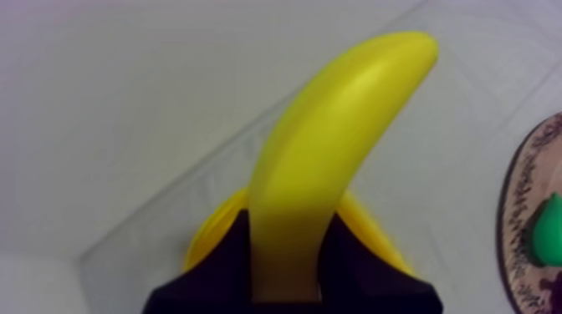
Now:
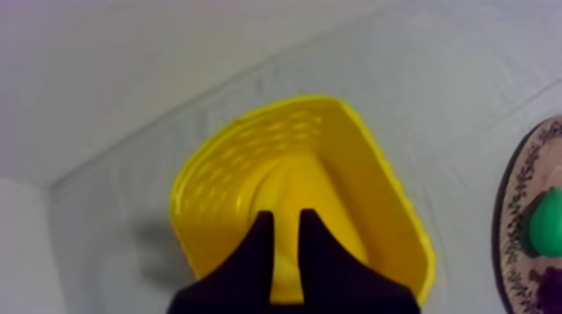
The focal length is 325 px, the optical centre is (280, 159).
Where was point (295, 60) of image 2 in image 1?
[279, 114]
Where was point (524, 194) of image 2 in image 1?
[524, 207]
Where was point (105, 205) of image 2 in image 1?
[130, 279]
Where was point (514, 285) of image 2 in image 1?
[525, 297]
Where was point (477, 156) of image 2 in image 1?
[471, 178]
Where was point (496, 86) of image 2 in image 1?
[482, 99]
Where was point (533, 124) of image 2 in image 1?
[525, 133]
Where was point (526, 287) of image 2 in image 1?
[538, 297]
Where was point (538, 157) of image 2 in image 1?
[534, 166]
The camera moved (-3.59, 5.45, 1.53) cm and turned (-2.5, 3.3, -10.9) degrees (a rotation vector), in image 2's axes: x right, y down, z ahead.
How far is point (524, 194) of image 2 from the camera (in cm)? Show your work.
In image 1: (524, 207)
Lens distortion: too large to triangulate
Estimated depth ≈ 31.1 cm
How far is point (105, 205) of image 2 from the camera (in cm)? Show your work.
In image 1: (130, 279)
Lens distortion: too large to triangulate
Estimated depth ≈ 44.1 cm
